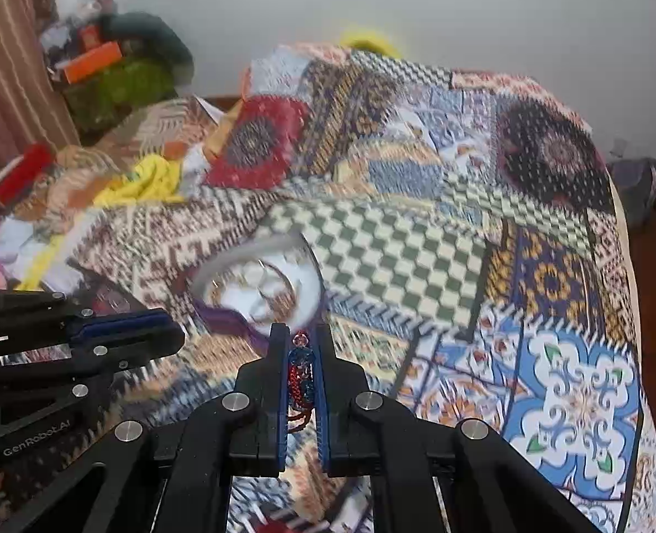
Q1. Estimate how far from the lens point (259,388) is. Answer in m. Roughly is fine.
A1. Roughly 0.09m.

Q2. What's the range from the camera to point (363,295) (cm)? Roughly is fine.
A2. Roughly 27cm.

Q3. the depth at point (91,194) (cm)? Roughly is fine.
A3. Roughly 71cm.

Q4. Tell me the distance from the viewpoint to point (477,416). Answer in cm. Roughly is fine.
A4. Roughly 20cm.

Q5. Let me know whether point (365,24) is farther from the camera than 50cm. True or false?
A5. True.

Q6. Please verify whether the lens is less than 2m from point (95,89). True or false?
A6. True.

